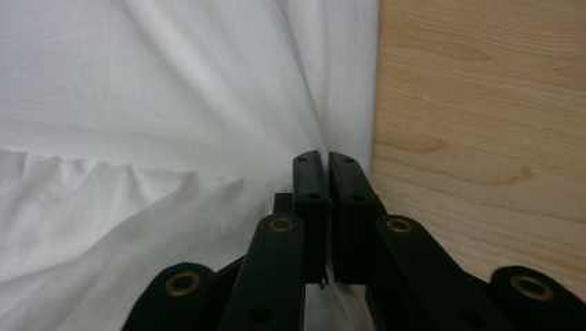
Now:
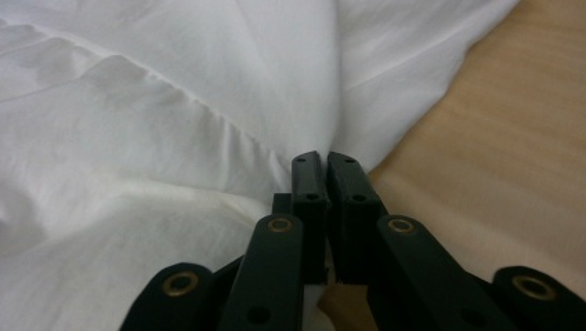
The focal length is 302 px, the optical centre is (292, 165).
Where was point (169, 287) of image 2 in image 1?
on the gripper
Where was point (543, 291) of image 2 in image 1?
on the gripper
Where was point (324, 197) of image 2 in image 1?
on the gripper
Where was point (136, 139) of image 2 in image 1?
out of view
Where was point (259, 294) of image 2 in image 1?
on the gripper
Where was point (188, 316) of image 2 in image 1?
on the gripper
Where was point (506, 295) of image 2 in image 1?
on the gripper
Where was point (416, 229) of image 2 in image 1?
on the gripper
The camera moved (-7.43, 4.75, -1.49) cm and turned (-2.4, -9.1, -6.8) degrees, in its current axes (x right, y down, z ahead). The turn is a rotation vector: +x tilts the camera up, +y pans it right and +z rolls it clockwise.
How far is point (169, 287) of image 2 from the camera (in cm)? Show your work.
Match in image 1: it moves with the camera, so can't triangulate
Depth by eye: about 5.5 cm
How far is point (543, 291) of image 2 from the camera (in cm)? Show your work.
Match in image 1: it moves with the camera, so can't triangulate
Depth by eye: about 5.2 cm
